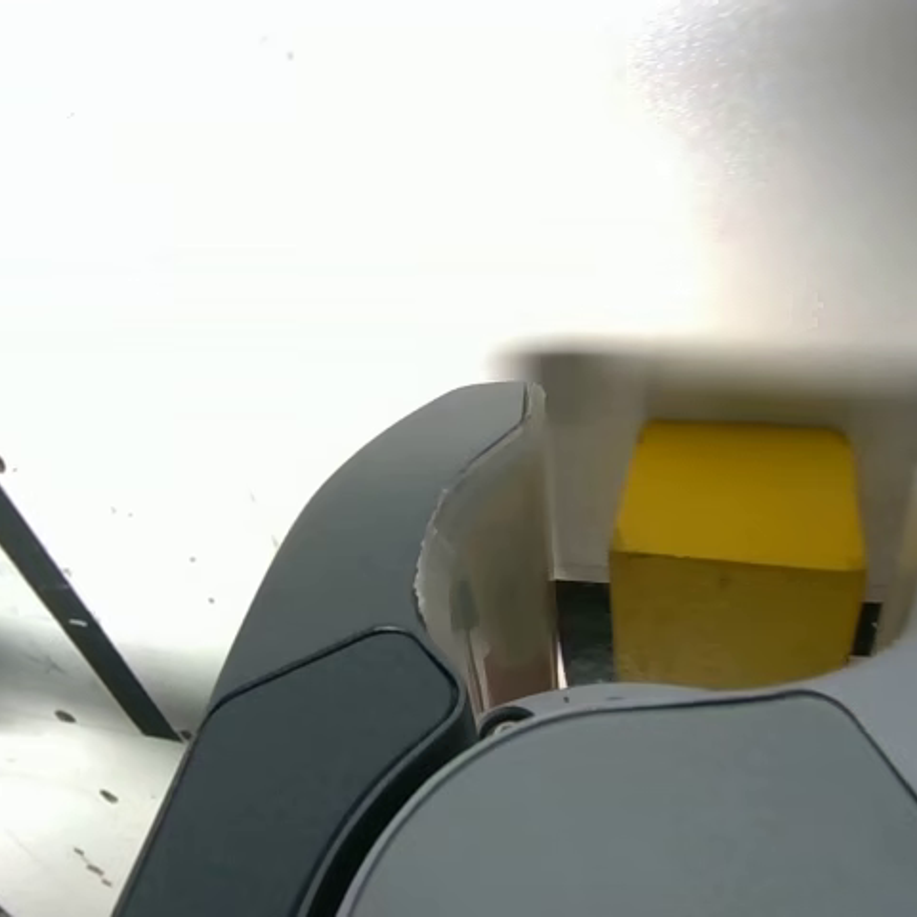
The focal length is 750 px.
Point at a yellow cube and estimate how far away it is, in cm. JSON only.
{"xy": [738, 539], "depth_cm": 12.4}
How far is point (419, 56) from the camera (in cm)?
12.3
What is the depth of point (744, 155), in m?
0.12
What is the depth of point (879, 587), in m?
0.16
